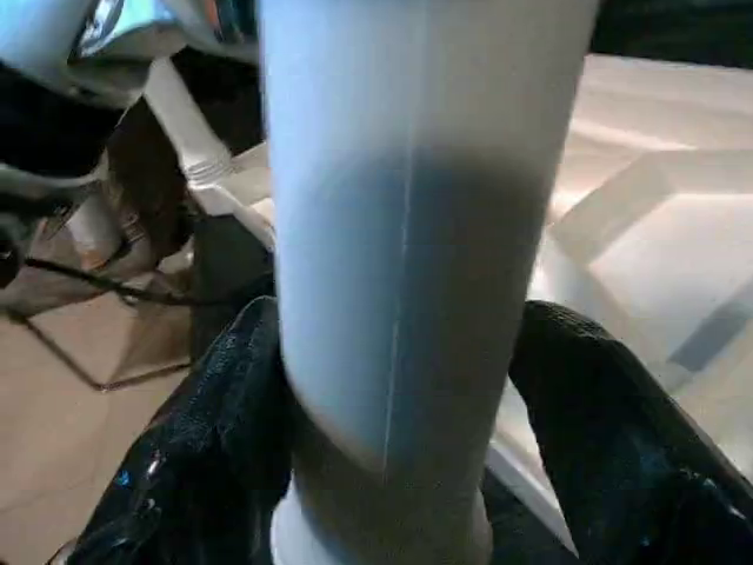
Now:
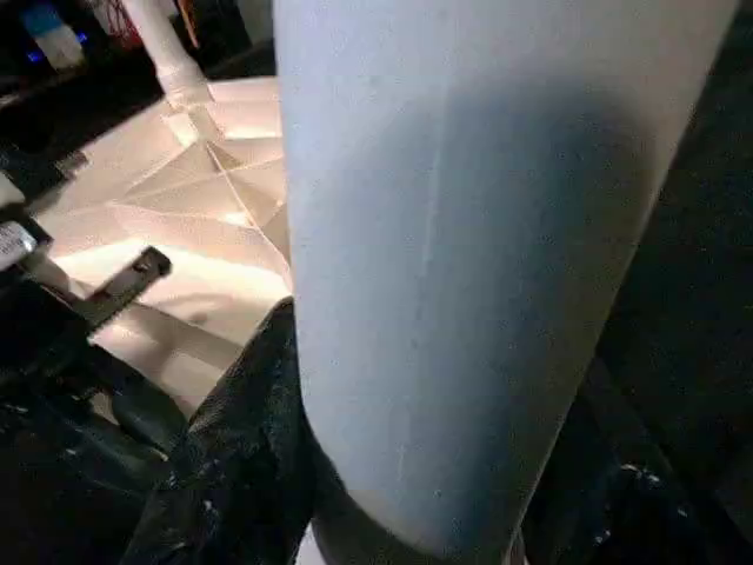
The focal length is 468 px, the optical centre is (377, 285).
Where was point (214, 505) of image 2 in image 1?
on the gripper
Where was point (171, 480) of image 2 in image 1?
on the gripper
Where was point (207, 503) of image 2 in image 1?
on the gripper
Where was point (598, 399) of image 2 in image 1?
on the gripper
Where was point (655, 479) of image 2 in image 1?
on the gripper
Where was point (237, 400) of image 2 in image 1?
on the gripper
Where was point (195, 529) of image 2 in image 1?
on the gripper
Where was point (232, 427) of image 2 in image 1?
on the gripper
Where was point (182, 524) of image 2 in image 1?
on the gripper
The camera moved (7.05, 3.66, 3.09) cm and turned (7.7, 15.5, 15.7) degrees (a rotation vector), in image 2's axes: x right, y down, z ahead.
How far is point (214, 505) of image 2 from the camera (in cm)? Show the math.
Match in image 1: it moves with the camera, so can't triangulate
Depth ~ 5.4 cm
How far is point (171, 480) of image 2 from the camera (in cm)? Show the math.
Match in image 1: it moves with the camera, so can't triangulate
Depth ~ 5.7 cm
